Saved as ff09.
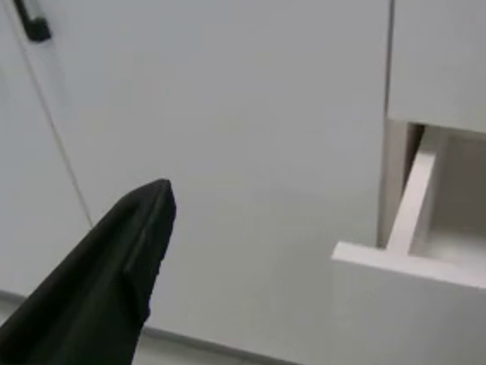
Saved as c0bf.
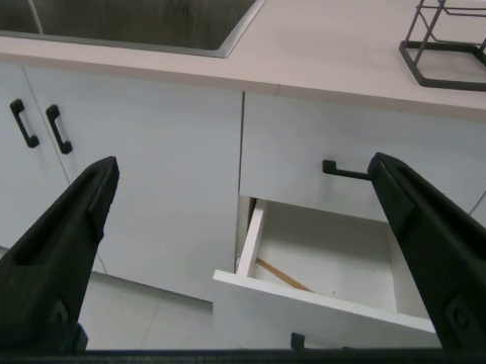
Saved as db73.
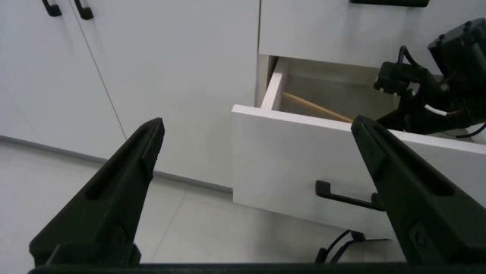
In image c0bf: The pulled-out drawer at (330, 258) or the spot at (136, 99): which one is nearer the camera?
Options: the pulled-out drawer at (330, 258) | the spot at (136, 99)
the spot at (136, 99)
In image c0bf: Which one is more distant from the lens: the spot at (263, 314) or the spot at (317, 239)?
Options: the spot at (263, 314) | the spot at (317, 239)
the spot at (317, 239)
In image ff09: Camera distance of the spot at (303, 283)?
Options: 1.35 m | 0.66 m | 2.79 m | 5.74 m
0.66 m
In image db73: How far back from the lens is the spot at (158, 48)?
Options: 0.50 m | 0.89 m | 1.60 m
0.50 m
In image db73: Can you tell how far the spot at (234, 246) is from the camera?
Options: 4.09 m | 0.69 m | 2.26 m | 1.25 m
0.69 m
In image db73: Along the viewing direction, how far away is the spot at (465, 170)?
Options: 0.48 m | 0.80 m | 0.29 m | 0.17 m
0.29 m
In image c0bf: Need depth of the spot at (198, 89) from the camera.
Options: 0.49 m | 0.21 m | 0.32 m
0.49 m
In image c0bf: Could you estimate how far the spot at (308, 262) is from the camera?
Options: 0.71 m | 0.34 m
0.71 m
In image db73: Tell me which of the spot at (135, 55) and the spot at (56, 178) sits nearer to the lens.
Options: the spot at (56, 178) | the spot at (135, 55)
the spot at (135, 55)
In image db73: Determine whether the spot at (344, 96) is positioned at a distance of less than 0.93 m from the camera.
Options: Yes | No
Yes
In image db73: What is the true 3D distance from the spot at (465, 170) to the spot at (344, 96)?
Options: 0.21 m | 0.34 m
0.34 m
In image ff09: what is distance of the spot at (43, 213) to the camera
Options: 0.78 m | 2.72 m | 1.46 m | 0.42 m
0.78 m
